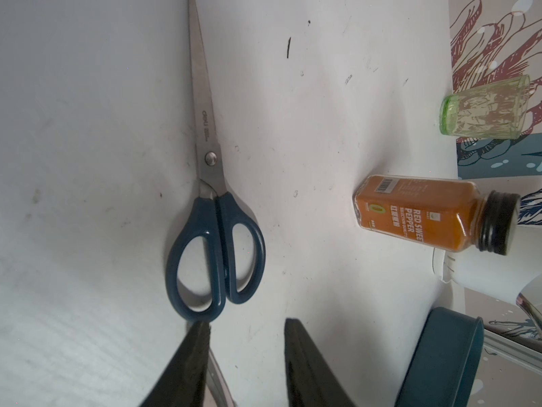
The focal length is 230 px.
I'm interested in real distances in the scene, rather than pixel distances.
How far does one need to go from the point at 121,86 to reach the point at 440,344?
22.86 inches

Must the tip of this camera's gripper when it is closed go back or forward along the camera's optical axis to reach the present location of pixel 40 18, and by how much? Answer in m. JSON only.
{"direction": "back", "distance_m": 0.018}

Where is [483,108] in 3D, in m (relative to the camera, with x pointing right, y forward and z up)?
(0.277, 0.328, 0.118)

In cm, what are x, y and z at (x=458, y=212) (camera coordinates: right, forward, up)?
(13.6, 18.3, -0.6)

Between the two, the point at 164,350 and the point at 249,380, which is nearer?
the point at 164,350

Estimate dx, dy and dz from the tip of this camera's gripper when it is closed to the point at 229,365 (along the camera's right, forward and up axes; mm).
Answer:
(-21, 69, -61)

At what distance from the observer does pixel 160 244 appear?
120mm

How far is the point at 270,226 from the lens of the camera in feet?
0.564

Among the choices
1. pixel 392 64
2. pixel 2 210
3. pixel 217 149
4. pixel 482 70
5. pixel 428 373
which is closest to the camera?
pixel 2 210

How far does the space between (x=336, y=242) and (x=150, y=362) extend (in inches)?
7.05

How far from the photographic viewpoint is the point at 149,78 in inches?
4.13

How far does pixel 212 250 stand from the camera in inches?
5.12

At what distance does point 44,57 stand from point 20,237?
67 mm

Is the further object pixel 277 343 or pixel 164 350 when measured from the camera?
pixel 277 343

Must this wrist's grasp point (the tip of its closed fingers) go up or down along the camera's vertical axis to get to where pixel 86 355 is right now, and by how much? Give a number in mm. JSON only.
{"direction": "down", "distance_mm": 21}

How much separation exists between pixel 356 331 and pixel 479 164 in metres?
0.429

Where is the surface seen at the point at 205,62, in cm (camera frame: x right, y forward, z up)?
(-3.7, 12.2, 7.3)

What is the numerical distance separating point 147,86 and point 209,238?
80mm

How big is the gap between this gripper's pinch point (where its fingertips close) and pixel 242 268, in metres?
0.066

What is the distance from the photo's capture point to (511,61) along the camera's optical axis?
374mm

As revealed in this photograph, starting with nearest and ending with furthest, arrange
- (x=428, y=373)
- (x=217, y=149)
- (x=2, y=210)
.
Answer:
(x=2, y=210) < (x=217, y=149) < (x=428, y=373)

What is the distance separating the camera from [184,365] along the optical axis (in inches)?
2.65

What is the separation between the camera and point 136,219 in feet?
0.361

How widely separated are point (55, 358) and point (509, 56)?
592 millimetres

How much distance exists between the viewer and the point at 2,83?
73 mm

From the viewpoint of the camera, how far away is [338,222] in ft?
0.761

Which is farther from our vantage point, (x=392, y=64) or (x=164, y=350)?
(x=392, y=64)
